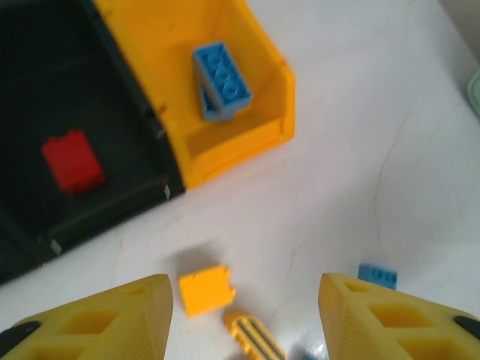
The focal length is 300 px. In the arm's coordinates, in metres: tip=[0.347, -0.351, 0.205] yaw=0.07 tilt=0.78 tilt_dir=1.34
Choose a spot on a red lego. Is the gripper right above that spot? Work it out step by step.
Red lego: at (73, 165)
Going straight down, the gripper lands at: (192, 277)
Error right in the image ≈ -0.097 m
Error up in the image ≈ 0.087 m
Image right, in the arm's axes = (cos(yaw), sin(yaw)) = (cos(0.07), sin(0.07)) = (0.998, 0.070)
Image up, in the arm's axes = (-sin(yaw), cos(yaw)) = (-0.070, 0.998)
Move = error right * image right + error up * image up = -0.097 * (0.998, 0.070) + 0.087 * (-0.070, 0.998) = (-0.103, 0.080) m
New position = tip + move = (0.347, -0.351) + (-0.103, 0.080) = (0.244, -0.271) m
Length of the move = sqrt((-0.103)^2 + 0.080^2) = 0.130 m
Lined up (within 0.02 m)? 0.130 >= 0.02, so no
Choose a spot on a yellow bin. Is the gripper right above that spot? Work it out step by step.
Yellow bin: at (157, 34)
Going straight down, the gripper lands at: (192, 277)
Error right in the image ≈ -0.043 m
Error up in the image ≈ 0.240 m
Image right, in the arm's axes = (cos(yaw), sin(yaw)) = (cos(0.07), sin(0.07)) = (0.998, 0.070)
Image up, in the arm's axes = (-sin(yaw), cos(yaw)) = (-0.070, 0.998)
Move = error right * image right + error up * image up = -0.043 * (0.998, 0.070) + 0.240 * (-0.070, 0.998) = (-0.060, 0.237) m
New position = tip + move = (0.347, -0.351) + (-0.060, 0.237) = (0.287, -0.114) m
Length of the move = sqrt((-0.060)^2 + 0.237^2) = 0.244 m
Lined up (within 0.02 m)? 0.244 >= 0.02, so no
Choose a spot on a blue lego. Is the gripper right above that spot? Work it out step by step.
Blue lego: at (382, 277)
Going straight down, the gripper lands at: (192, 277)
Error right in the image ≈ 0.189 m
Error up in the image ≈ -0.004 m
Image right, in the arm's axes = (cos(yaw), sin(yaw)) = (cos(0.07), sin(0.07)) = (0.998, 0.070)
Image up, in the arm's axes = (-sin(yaw), cos(yaw)) = (-0.070, 0.998)
Move = error right * image right + error up * image up = 0.189 * (0.998, 0.070) + (-0.004) * (-0.070, 0.998) = (0.189, 0.009) m
New position = tip + move = (0.347, -0.351) + (0.189, 0.009) = (0.536, -0.342) m
Length of the move = sqrt(0.189^2 + 0.009^2) = 0.189 m
Lined up (within 0.02 m)? 0.189 >= 0.02, so no
